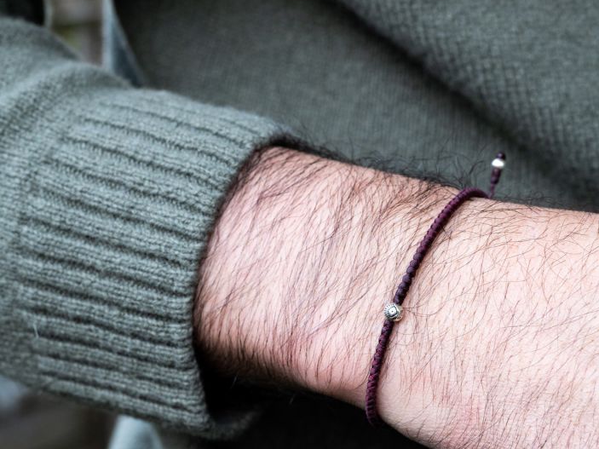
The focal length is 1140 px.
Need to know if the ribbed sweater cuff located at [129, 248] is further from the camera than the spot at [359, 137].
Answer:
no
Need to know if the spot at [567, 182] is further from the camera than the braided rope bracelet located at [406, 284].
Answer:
yes
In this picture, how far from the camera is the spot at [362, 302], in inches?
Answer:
11.4
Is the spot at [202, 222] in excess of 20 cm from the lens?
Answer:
yes
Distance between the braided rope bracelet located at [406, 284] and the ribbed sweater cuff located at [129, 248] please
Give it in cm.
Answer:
7.5
